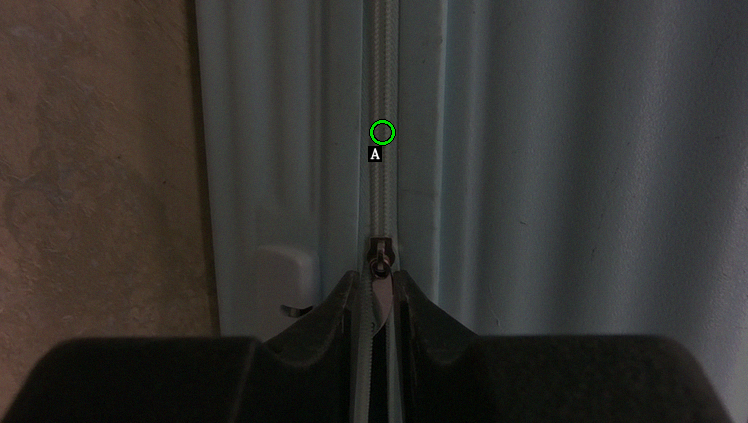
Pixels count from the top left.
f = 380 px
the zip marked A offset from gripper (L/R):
2 millimeters to the right
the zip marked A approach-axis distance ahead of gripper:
30 millimeters
